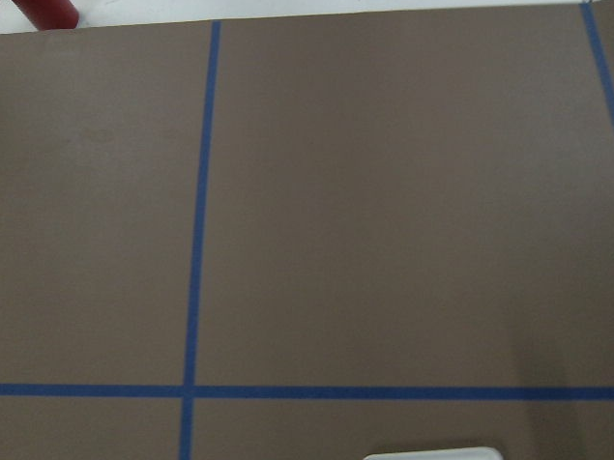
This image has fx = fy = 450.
**Could you estimate how much farther the point at (152,189) is from the camera than the point at (205,393) in centimetres? Leave out the unit.**
6.8

**Please report the distance between the lens and the point at (437,250). Answer in centimetres. Leave out the unit.**
40.0

**between the point at (210,93) and the point at (243,350) which is further from camera**
point at (210,93)

**Range to the point at (549,159) in centimetres? Leave out the unit.**
41.9

**What is the true 3D distance from the point at (205,393) to the point at (152,189) in centimetres? Leave out the unit.**
20.2

**how far between the point at (210,93) and the point at (312,409)
Answer in centimetres. Leave out the unit.**
33.1

**I want to know how far the point at (312,409) is from the camera. Answer in centimetres. Leave out the unit.**
36.6

